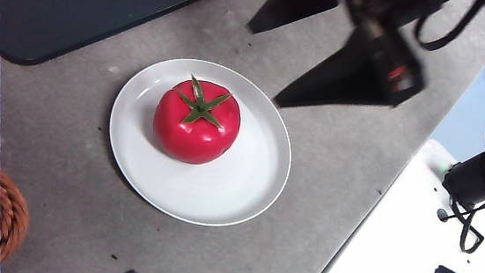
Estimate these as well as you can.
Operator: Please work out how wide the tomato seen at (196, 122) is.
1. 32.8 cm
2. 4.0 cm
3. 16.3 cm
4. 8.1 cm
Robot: 4. 8.1 cm
